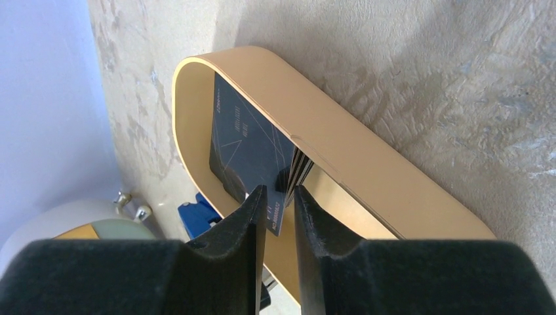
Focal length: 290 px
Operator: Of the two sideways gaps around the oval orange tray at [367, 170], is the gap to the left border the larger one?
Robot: Yes
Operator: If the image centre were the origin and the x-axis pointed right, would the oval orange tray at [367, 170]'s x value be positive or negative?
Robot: Positive
